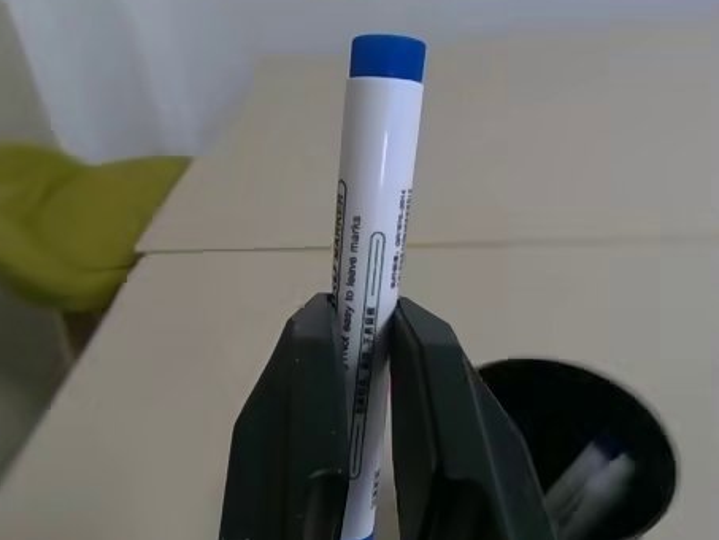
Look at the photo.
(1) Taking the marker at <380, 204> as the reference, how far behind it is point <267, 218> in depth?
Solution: Around 47.8 centimetres deeper.
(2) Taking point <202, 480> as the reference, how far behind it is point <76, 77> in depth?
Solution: Around 64.2 centimetres deeper.
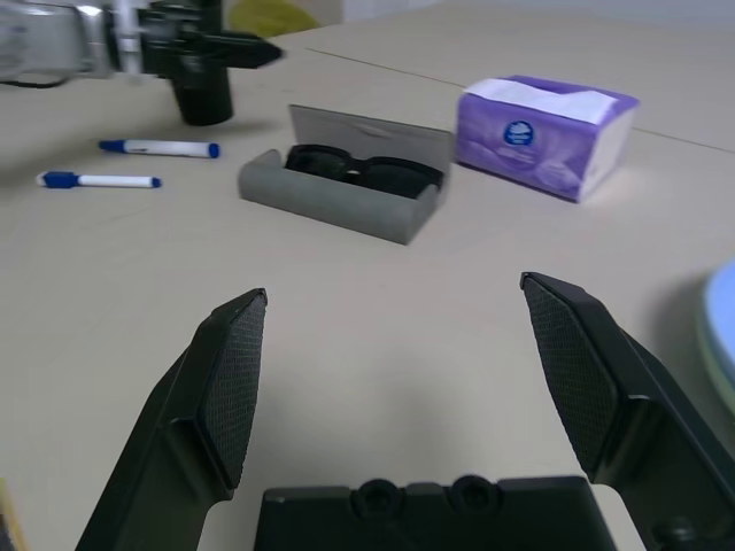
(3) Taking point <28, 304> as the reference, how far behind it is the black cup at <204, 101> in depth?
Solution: Around 21.9 centimetres deeper.
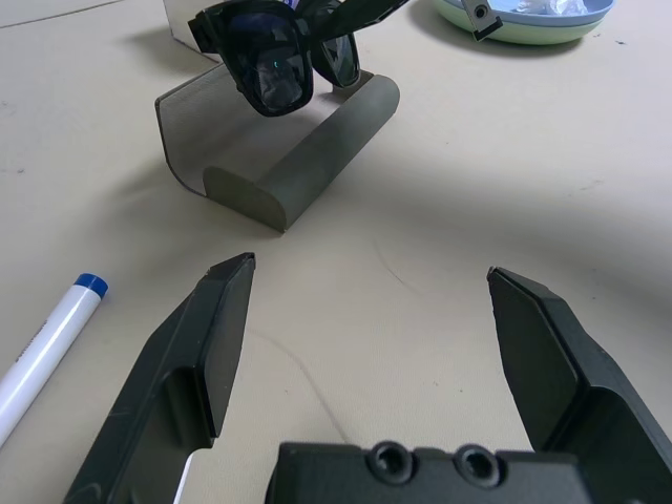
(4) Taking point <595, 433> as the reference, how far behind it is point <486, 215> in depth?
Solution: Around 18.0 centimetres deeper.
